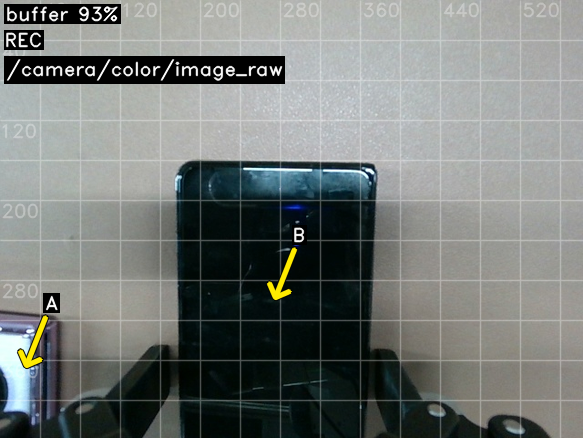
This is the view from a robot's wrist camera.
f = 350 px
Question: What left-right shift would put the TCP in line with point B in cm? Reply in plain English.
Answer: Should be 0.4 centimetres right.

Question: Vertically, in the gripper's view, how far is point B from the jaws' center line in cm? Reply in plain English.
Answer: Should be 3.9 centimetres up.

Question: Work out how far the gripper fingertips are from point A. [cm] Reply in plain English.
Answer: Around 9.6 centimetres, I'd say.

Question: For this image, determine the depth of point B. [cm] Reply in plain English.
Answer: The camera is 12.5 centimetres from point B.

